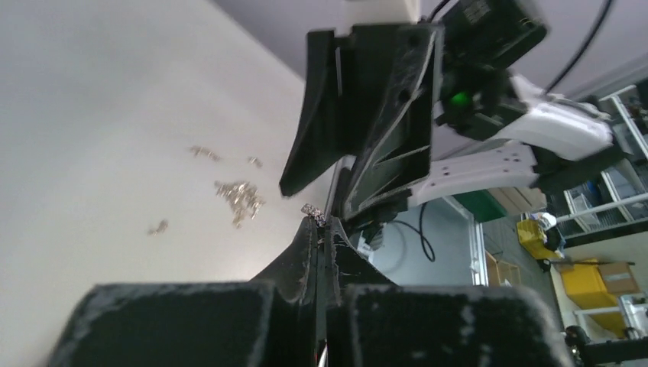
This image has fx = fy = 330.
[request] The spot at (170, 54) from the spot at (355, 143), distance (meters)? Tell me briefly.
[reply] The distance of the spot at (170, 54) from the spot at (355, 143) is about 0.407 meters.
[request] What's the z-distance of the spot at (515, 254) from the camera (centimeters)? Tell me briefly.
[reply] From the viewpoint of this photo, the spot at (515, 254) is 311.1 centimeters away.
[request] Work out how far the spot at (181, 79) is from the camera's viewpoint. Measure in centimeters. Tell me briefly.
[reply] Relative to the camera, the spot at (181, 79) sits at a depth of 51.1 centimeters.
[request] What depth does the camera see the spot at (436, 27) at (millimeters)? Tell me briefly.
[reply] Measured from the camera, the spot at (436, 27) is 191 millimeters away.
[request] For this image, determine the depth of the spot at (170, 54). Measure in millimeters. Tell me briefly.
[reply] The spot at (170, 54) appears at a camera distance of 514 millimeters.
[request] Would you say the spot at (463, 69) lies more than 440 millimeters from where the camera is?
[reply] No.
